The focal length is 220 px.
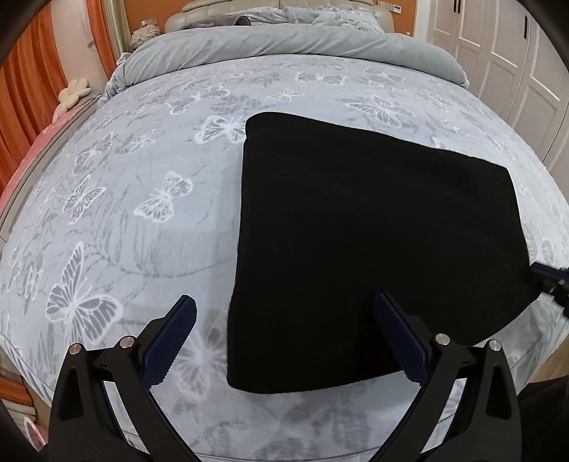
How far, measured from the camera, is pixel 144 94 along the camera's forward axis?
519 mm

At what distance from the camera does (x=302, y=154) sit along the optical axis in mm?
167

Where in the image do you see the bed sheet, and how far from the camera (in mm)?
(124, 213), 211 mm

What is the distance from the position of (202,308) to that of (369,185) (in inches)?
6.12

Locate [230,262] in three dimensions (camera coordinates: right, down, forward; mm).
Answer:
(-42, 26, 172)

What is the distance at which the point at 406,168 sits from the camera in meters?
0.17

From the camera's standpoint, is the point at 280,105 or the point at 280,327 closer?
the point at 280,327

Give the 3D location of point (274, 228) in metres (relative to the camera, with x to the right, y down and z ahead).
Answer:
(-0.006, -0.002, 0.136)

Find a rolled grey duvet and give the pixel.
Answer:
(285, 39)

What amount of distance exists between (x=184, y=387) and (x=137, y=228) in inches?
6.44

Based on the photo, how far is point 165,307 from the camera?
0.15 m

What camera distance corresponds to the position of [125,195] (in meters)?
0.23

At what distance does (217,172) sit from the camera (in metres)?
0.24

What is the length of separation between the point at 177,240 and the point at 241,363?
0.426 feet

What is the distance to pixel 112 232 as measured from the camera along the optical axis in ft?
0.64

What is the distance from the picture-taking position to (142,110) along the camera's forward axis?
1.351 feet

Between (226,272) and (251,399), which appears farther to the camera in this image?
(226,272)

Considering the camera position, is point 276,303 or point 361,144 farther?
point 361,144

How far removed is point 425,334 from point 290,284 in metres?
0.08
